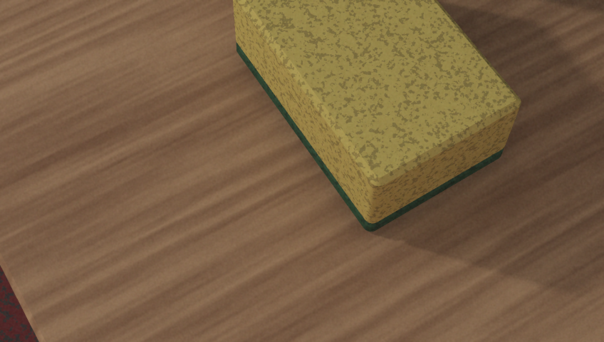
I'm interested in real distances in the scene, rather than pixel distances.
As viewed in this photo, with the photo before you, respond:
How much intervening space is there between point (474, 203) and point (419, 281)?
0.118ft

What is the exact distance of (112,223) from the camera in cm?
36.8

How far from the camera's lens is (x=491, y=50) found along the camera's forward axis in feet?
1.323

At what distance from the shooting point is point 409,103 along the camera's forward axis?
1.139 feet

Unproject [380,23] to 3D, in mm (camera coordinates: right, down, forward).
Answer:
(27, -50, 362)

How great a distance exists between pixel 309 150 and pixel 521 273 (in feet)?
0.281

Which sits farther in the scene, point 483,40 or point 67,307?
point 483,40

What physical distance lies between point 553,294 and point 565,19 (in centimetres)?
11.5

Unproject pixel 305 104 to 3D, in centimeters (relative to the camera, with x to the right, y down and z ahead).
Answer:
(0.1, -2.2, 35.7)

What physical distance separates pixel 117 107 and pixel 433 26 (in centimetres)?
11.9

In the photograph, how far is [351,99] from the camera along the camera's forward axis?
0.348 m

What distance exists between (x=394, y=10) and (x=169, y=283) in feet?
0.397

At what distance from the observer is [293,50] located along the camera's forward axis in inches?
14.02

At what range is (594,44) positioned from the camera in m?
0.405

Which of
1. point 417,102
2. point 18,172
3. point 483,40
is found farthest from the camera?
point 483,40

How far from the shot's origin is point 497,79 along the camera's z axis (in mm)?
352

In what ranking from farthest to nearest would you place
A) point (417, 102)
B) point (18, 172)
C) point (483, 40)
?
point (483, 40)
point (18, 172)
point (417, 102)

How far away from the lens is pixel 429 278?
36.0cm

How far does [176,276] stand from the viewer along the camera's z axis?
35.9 cm

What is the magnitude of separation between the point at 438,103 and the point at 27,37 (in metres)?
0.162

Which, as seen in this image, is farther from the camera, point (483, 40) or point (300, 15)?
point (483, 40)

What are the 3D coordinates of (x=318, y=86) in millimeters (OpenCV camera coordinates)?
(5, -28, 350)
